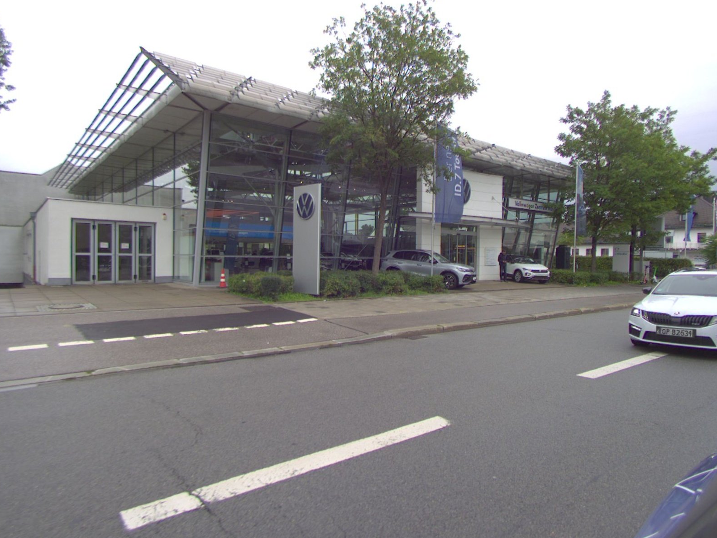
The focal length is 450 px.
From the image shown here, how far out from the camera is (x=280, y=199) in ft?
65.3

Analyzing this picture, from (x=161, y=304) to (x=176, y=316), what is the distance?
2258mm

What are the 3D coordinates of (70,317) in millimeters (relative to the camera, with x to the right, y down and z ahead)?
(-6293, 1021, 9428)

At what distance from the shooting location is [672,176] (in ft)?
91.8

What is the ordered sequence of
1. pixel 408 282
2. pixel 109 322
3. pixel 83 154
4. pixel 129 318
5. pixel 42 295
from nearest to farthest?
pixel 109 322 < pixel 129 318 < pixel 42 295 < pixel 408 282 < pixel 83 154

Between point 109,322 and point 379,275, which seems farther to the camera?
point 379,275

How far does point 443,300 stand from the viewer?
15.6m

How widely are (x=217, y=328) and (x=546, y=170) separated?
27.0 meters

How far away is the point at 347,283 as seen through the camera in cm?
1565

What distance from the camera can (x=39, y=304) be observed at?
11237 mm

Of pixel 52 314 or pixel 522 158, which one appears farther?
pixel 522 158

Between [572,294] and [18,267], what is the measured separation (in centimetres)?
3852

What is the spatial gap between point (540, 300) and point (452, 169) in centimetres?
612

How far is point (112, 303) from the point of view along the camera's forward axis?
1187 centimetres

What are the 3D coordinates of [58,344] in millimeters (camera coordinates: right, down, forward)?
(-5105, 1244, 7328)

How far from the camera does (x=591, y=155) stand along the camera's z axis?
29.8m

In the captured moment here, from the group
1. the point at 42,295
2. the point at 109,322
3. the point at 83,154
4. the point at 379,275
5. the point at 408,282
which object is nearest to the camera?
the point at 109,322

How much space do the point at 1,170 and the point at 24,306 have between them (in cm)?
3529

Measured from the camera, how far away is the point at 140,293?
14711mm

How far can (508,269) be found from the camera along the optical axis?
26231 millimetres

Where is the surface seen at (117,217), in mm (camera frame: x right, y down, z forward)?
(-10256, -2103, 18413)

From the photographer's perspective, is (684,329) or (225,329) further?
(225,329)

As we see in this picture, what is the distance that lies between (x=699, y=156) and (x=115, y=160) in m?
33.7
